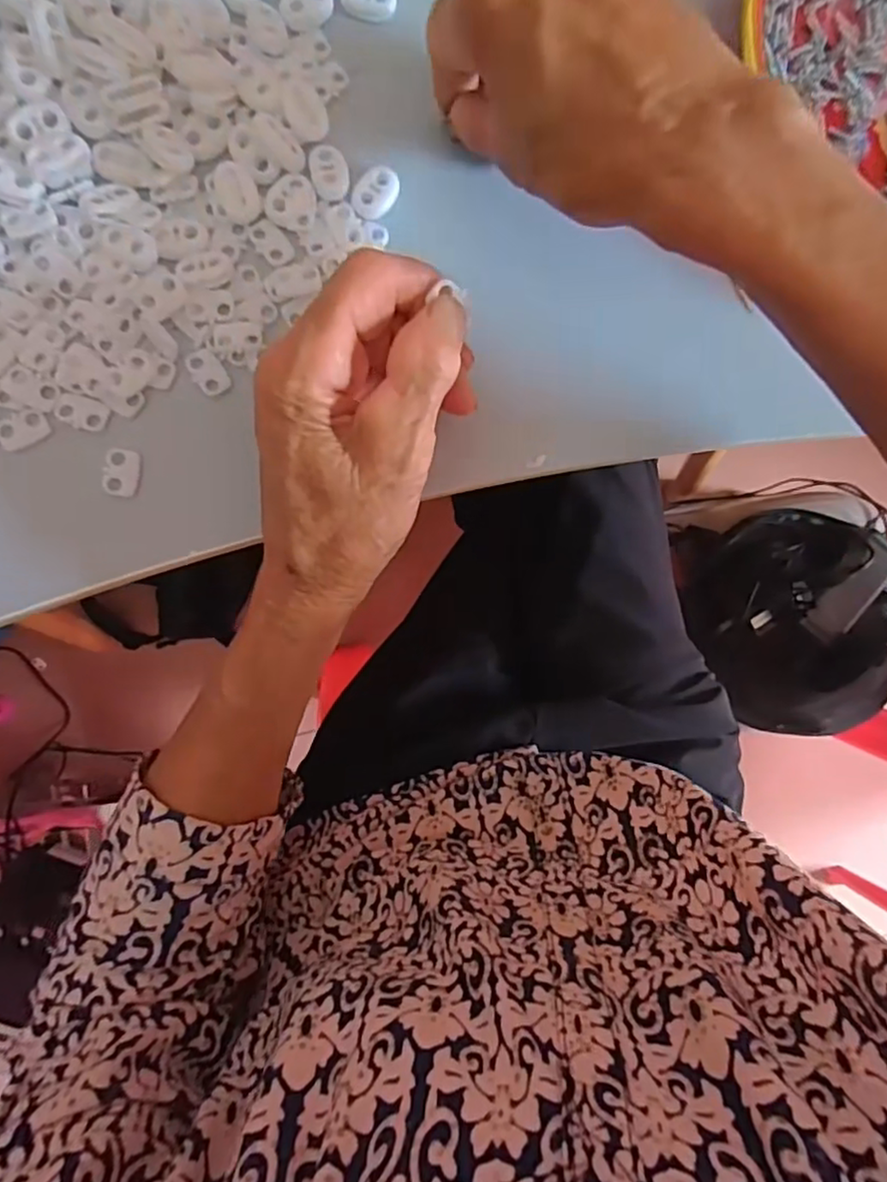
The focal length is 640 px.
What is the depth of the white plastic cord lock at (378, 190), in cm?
26.2
